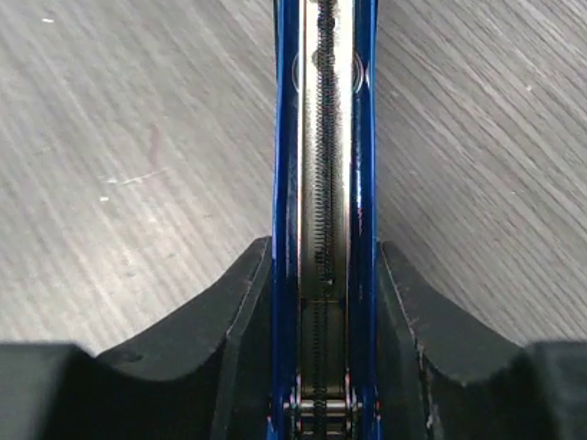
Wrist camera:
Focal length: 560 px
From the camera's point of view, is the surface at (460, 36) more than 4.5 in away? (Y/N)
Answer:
Y
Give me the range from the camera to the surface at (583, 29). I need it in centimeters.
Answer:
Maybe 17.2 cm.
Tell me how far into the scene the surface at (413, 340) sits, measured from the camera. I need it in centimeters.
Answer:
I'd say 8.1 cm.
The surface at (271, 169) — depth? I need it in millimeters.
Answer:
Looks like 181 mm.
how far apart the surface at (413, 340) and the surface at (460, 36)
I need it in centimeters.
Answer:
Around 13.0 cm.
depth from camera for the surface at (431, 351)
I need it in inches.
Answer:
About 3.0 in from the camera.
